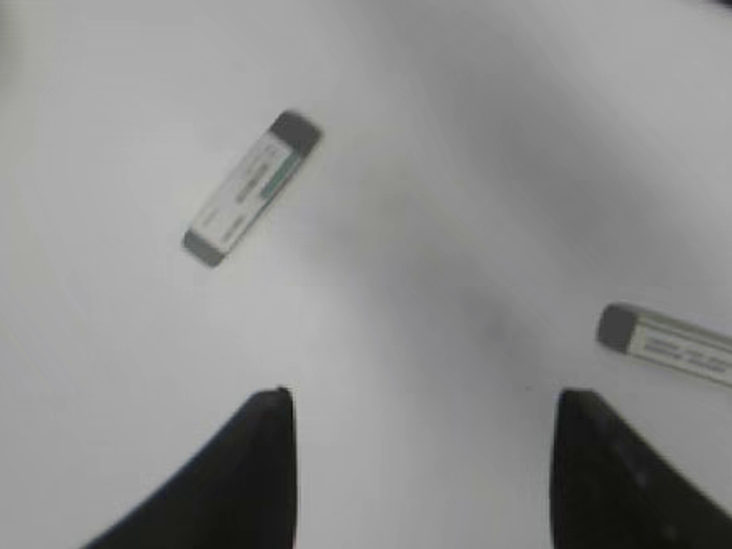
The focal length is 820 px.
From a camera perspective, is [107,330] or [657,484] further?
[107,330]

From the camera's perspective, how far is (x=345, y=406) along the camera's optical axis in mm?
308

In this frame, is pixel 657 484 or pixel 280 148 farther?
pixel 280 148

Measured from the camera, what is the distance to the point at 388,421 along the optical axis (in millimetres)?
308

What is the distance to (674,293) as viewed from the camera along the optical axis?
29.7cm

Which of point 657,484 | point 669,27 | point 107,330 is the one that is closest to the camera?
point 657,484

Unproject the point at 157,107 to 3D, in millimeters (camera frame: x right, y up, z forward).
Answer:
(-74, 60, 294)

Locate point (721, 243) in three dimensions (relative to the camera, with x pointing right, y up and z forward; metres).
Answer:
(0.130, 0.011, 0.294)

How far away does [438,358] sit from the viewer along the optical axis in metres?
0.304

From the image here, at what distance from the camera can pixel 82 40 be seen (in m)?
0.292

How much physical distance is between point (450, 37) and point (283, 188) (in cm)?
8.1

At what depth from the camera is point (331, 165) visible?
0.295 m

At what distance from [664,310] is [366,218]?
11.5 cm

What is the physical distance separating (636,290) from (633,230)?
0.022 m

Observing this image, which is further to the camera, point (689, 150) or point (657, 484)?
point (689, 150)

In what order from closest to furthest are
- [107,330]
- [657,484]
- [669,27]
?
[657,484] < [669,27] < [107,330]

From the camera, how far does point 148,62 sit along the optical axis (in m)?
0.292

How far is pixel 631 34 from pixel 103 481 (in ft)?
0.830

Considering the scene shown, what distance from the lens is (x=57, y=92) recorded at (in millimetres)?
295

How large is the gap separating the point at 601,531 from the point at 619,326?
0.688 feet

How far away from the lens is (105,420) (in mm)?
312

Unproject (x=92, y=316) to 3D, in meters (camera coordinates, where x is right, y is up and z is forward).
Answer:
(-0.099, -0.015, 0.307)

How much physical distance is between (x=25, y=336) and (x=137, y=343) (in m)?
0.040
